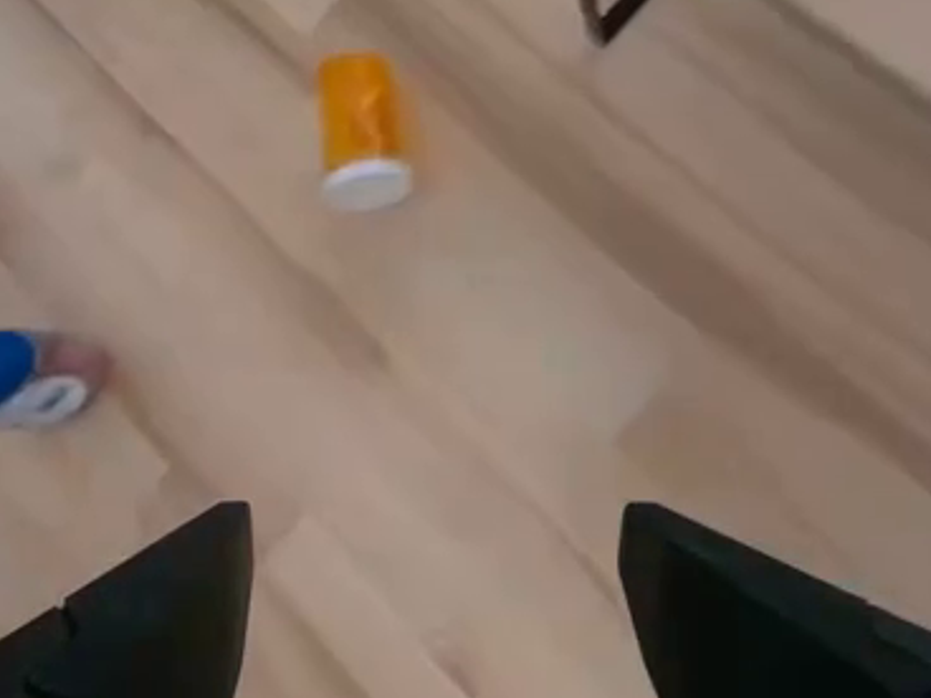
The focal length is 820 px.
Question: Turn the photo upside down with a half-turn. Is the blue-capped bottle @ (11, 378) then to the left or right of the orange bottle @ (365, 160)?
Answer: Right

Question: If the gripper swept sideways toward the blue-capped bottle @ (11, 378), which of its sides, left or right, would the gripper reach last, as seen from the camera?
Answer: Left

